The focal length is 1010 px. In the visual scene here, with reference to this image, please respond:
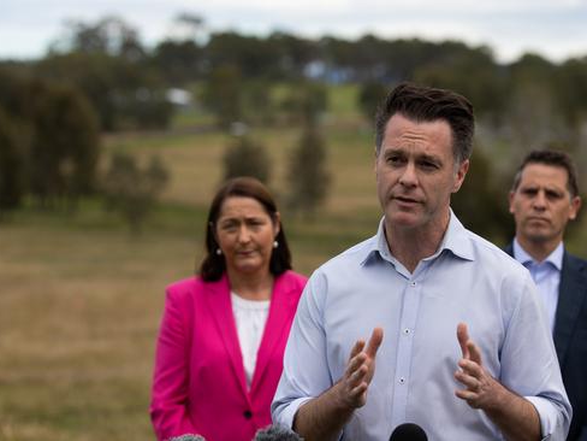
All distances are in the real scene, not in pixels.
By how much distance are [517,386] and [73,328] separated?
28876mm

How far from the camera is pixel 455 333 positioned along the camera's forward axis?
9.93 feet

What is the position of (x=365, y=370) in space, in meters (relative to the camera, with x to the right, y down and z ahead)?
(0.20, 0.42, 2.83)

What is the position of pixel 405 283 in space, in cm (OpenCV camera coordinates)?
(35, 20, 314)

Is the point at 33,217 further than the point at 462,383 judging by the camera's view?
Yes

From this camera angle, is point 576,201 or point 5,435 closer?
point 576,201

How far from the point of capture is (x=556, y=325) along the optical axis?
503cm

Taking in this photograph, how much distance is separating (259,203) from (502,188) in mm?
49200

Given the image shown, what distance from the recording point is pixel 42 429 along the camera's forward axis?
1197 cm

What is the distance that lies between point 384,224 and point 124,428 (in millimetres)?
9913

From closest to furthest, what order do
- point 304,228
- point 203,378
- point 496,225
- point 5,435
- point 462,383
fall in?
point 462,383
point 203,378
point 5,435
point 496,225
point 304,228

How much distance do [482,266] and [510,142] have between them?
73.9 meters

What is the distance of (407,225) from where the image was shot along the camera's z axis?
310cm

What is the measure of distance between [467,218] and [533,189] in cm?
4752

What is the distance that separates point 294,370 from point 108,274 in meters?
44.3

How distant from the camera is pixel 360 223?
6876 cm

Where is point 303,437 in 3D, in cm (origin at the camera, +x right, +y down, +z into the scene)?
(3, 66, 306)

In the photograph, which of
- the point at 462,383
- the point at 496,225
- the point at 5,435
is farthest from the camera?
the point at 496,225

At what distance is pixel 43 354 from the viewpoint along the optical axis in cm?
2572

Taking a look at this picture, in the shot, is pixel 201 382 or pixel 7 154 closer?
pixel 201 382

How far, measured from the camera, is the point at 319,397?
3058 mm

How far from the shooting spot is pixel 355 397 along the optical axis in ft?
9.48

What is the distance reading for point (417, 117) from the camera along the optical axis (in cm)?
310
